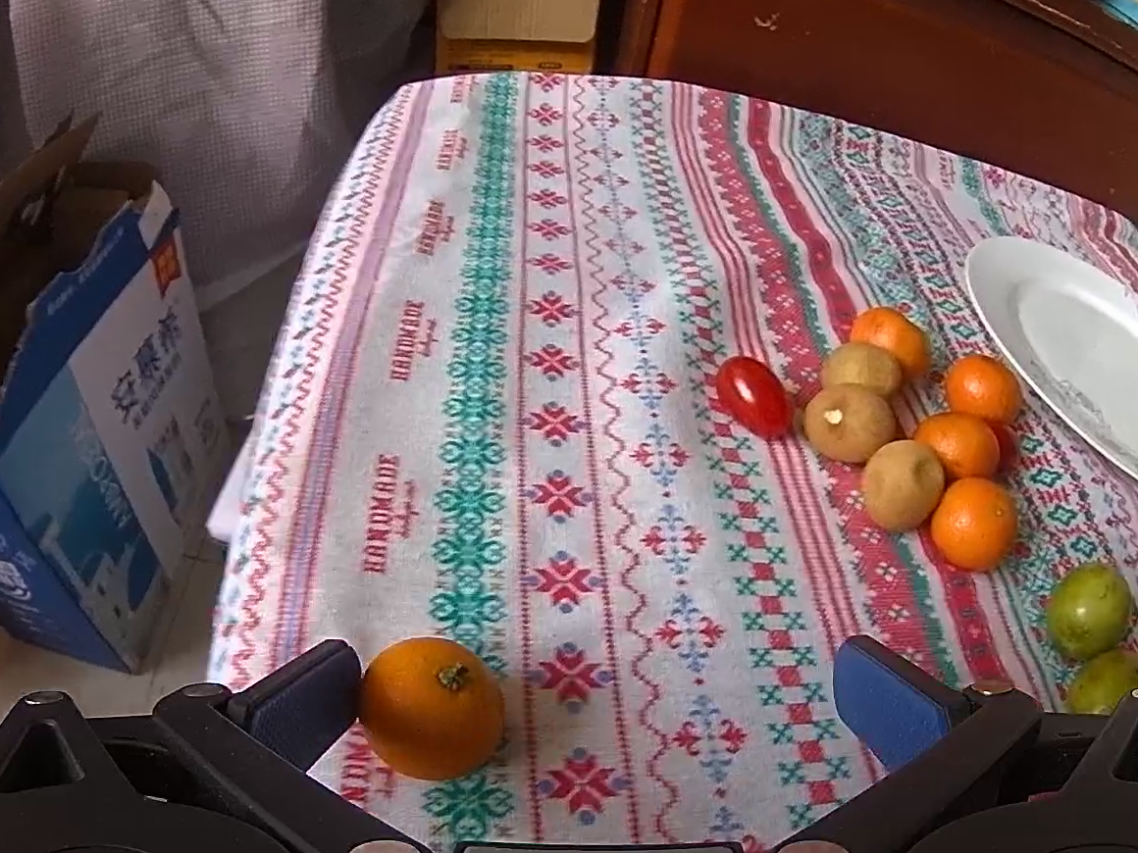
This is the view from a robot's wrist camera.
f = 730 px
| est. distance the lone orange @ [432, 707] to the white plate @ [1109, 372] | 36.6 cm |
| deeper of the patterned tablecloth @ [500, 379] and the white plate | The white plate |
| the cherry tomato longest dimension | 3.1 cm |
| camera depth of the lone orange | 13.3 cm |
